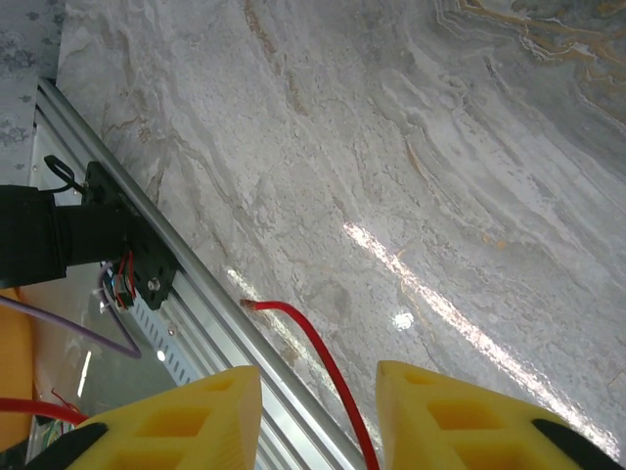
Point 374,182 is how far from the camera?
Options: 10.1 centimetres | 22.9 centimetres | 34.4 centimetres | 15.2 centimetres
22.9 centimetres
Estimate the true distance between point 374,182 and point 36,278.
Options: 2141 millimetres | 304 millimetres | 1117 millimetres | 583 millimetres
304 millimetres
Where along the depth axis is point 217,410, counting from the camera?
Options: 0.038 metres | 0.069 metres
0.069 metres
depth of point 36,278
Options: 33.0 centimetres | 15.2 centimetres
33.0 centimetres
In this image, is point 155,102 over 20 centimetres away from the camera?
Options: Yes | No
Yes
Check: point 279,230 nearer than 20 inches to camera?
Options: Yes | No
Yes
